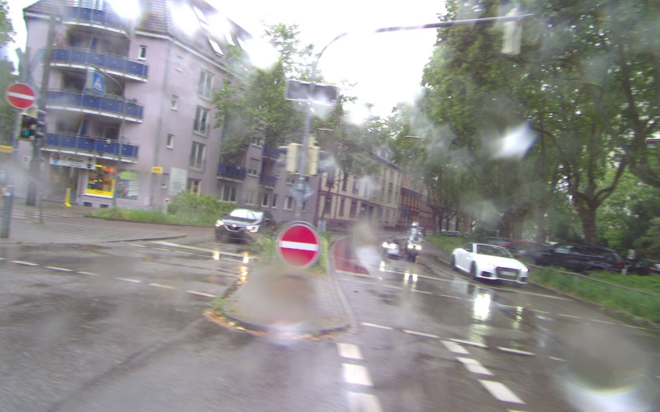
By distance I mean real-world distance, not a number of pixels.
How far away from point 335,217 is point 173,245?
8468 millimetres

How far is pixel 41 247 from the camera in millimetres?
9989

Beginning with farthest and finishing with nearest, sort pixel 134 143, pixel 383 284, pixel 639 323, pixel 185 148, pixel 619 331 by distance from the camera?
1. pixel 185 148
2. pixel 134 143
3. pixel 639 323
4. pixel 619 331
5. pixel 383 284

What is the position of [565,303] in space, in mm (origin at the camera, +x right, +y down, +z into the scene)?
(6926, 2756, 11464)

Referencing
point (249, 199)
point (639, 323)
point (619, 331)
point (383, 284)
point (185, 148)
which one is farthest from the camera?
point (249, 199)

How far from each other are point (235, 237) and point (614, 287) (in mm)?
13363

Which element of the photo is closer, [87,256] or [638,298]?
[87,256]

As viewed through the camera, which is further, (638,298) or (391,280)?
(638,298)

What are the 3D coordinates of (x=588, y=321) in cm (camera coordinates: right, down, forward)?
(597, 257, 899)

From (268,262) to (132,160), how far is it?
2583cm

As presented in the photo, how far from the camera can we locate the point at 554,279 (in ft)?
49.3

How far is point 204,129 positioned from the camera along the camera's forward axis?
31.8 m

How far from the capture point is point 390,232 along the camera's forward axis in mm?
5590

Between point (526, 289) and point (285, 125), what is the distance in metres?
19.1

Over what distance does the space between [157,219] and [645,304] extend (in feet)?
66.4

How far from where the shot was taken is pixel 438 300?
9.14 metres

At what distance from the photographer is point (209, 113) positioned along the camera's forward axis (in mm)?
32270

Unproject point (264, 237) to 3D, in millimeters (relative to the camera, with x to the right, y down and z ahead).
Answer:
(-935, 436, 5674)

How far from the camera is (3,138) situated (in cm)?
965

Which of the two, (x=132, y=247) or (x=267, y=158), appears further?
(x=267, y=158)

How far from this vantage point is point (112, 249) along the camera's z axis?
10327 millimetres

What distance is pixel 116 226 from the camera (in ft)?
54.9

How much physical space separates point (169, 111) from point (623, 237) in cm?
5190
